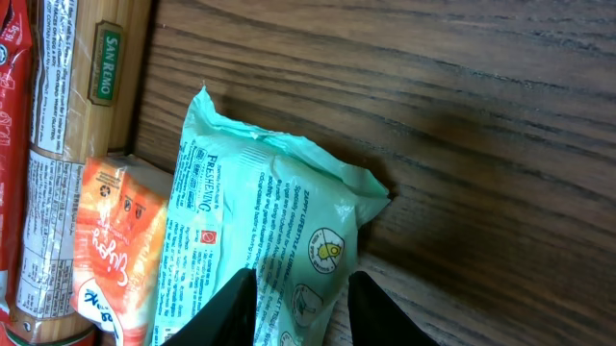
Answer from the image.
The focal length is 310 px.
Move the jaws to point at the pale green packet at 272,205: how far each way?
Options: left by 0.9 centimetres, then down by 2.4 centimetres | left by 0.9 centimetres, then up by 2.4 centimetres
left by 0.9 centimetres, then up by 2.4 centimetres
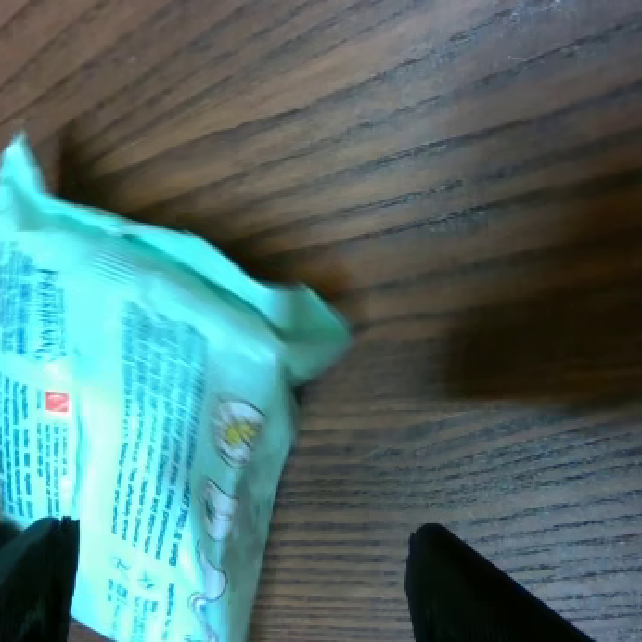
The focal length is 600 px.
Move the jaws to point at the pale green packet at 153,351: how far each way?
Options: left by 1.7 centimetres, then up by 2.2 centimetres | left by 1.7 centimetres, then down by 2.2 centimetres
left by 1.7 centimetres, then up by 2.2 centimetres
